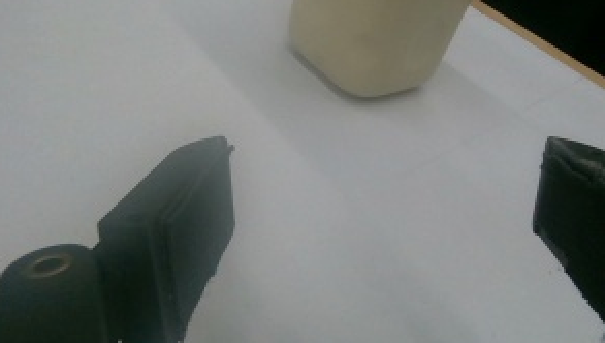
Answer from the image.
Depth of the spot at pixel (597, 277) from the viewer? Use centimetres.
7.5
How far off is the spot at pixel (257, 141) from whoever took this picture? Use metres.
0.217
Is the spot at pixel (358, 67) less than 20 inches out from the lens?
Yes
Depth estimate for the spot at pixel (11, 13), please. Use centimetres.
24.4
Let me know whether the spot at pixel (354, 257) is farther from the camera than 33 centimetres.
No
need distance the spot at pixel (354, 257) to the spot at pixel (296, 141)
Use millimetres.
70
